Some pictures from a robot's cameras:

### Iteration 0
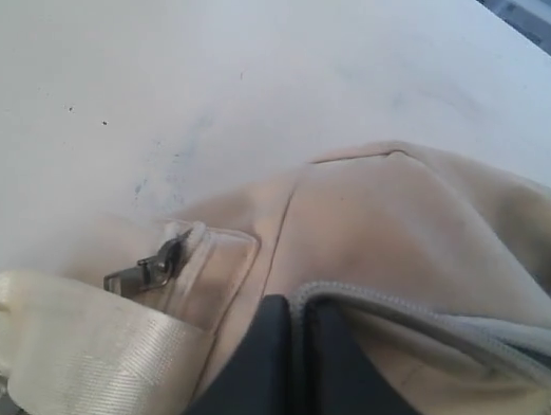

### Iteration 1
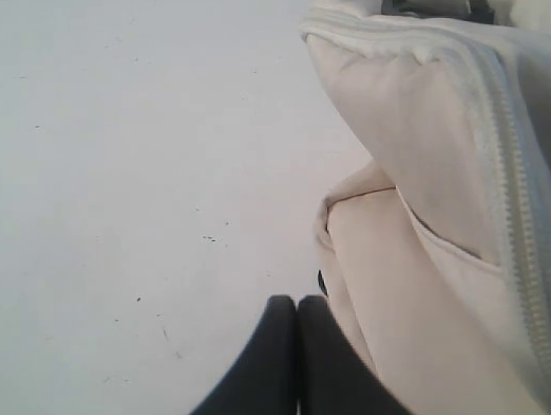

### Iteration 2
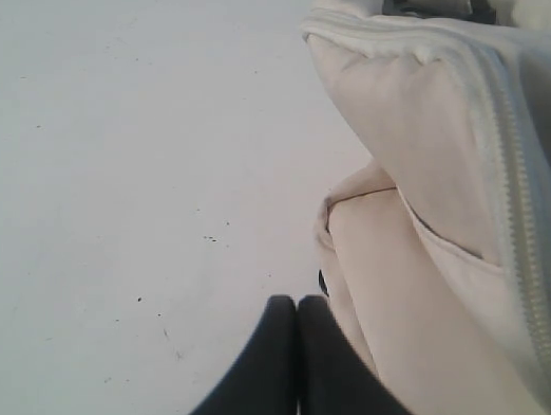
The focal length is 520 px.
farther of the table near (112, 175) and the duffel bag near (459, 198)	The table
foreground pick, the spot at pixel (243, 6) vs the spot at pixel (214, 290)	The spot at pixel (214, 290)
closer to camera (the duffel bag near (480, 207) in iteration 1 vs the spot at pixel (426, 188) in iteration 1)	The duffel bag near (480, 207) in iteration 1
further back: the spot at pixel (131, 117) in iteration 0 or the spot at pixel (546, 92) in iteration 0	The spot at pixel (546, 92) in iteration 0
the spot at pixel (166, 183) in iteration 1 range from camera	0.37 m
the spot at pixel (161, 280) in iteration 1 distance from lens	0.30 m
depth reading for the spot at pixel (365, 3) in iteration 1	0.21 m
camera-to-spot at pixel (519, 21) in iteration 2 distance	0.18 m
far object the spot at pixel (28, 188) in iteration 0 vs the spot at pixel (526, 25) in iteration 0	The spot at pixel (526, 25) in iteration 0
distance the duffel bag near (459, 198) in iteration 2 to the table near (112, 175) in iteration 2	0.30 m
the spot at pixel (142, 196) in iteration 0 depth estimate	0.33 m
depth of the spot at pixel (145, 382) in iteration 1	0.26 m
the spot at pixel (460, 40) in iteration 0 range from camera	0.50 m
